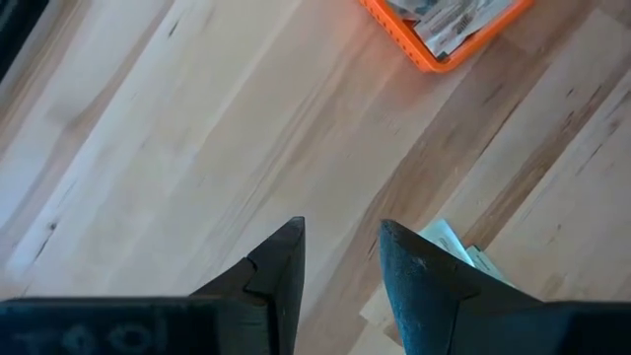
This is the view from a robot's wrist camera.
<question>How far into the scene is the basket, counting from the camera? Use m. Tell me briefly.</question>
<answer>Around 0.234 m.</answer>
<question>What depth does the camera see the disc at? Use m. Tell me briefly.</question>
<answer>I can't see the disc here.</answer>
